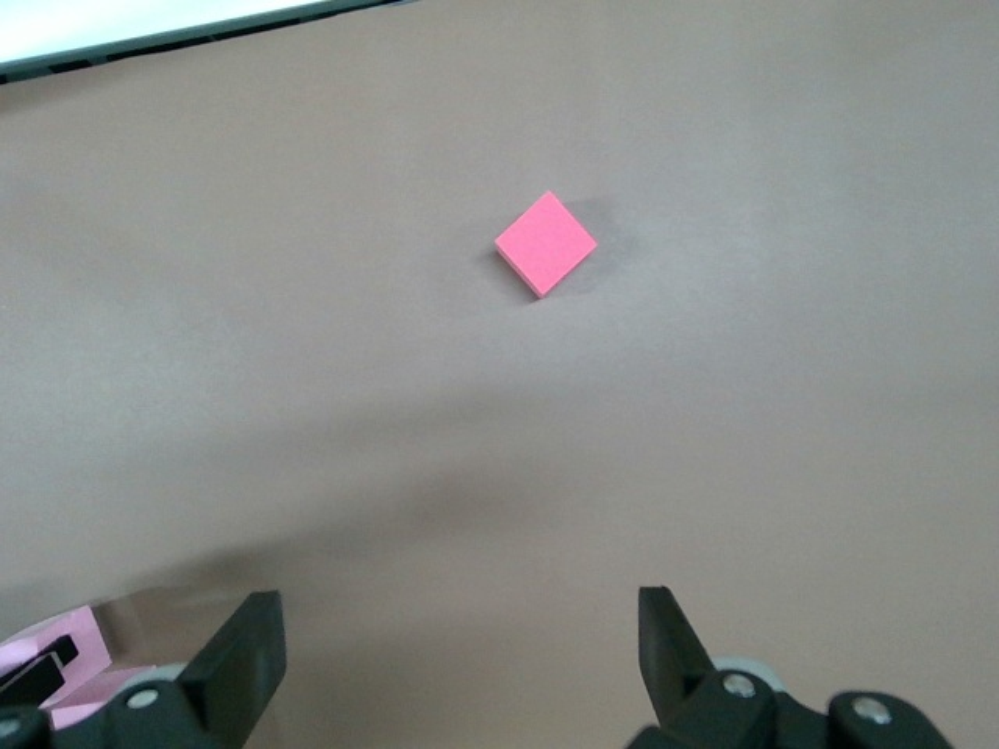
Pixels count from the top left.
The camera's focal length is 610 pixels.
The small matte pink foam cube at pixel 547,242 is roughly 0.063 metres across.
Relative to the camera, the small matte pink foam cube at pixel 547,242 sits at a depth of 0.481 metres.
